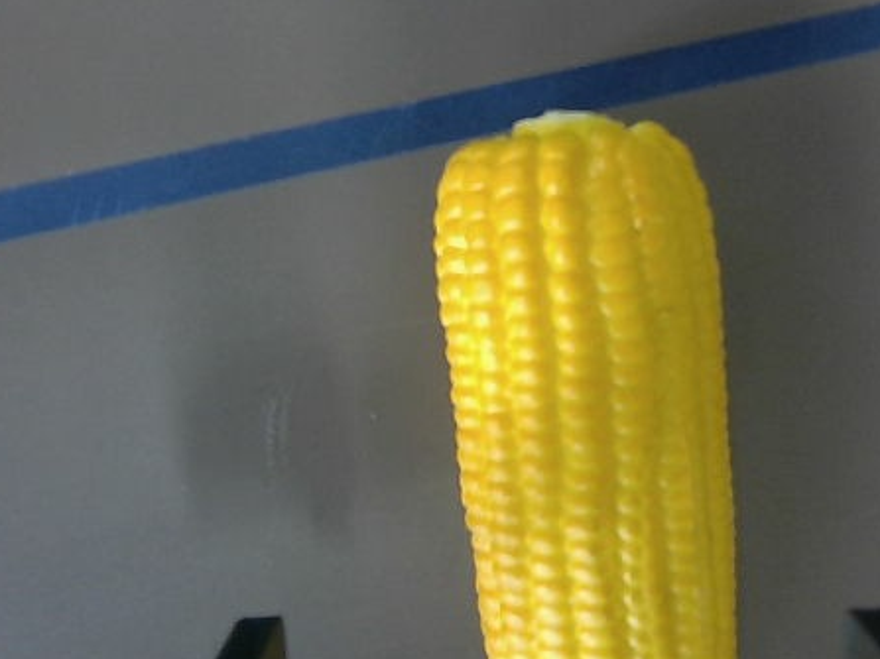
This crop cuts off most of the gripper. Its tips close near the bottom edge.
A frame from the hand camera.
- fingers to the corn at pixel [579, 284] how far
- Roughly 6.3 cm.
